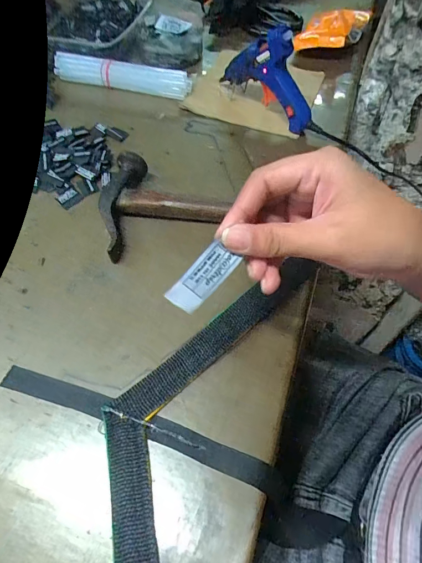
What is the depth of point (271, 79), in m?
0.399
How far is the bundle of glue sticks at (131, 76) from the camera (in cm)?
47.2
